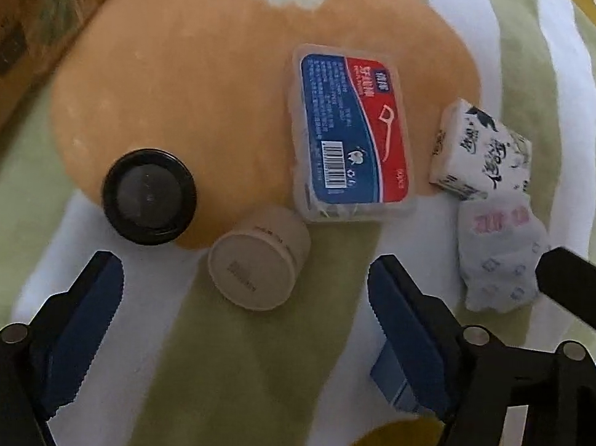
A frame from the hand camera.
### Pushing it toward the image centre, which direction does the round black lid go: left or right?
right

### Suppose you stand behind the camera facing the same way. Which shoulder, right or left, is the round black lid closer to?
left

